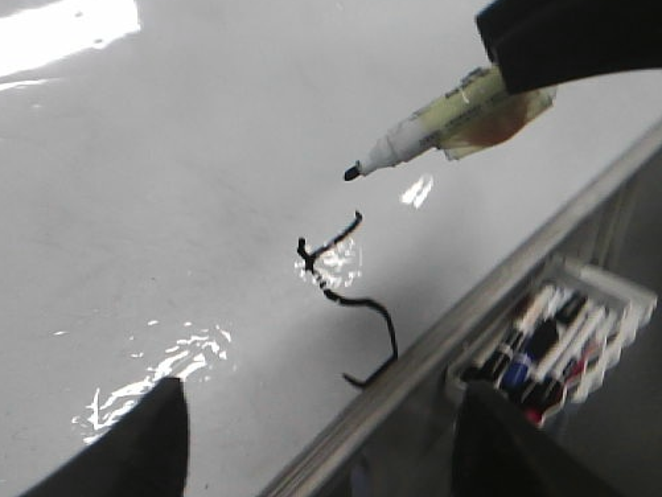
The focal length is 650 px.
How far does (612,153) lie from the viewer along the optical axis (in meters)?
0.527

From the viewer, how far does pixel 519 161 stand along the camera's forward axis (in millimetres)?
464

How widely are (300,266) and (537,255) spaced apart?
7.24 inches

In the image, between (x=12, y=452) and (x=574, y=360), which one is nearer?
(x=12, y=452)

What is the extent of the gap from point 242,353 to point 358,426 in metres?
0.073

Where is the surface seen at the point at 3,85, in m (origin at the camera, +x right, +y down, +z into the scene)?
(-0.143, -0.071, 0.284)

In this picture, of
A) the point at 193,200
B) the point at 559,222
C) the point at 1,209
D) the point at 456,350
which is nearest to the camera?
the point at 1,209

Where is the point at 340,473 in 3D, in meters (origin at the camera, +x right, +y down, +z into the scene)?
(0.005, 0.113, 0.330)

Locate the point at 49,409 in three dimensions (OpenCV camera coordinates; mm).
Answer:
(-114, 65, 266)

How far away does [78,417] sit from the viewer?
0.889ft

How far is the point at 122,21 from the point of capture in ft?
1.054

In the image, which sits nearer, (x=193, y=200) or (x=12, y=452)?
(x=12, y=452)

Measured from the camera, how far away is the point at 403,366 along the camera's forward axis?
0.363 meters

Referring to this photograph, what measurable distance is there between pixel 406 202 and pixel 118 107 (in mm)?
176

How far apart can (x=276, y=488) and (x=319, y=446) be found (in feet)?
0.097

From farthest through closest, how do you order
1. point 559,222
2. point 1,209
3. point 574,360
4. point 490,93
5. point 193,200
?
point 574,360 > point 559,222 > point 193,200 > point 1,209 > point 490,93

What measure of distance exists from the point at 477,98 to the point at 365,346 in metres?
0.162

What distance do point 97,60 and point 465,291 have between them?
24.6 centimetres

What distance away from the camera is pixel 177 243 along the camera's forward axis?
0.311 m

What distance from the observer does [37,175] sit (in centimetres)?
28.3

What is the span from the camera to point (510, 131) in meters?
0.253

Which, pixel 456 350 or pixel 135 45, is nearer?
pixel 135 45

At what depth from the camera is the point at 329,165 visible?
0.372m
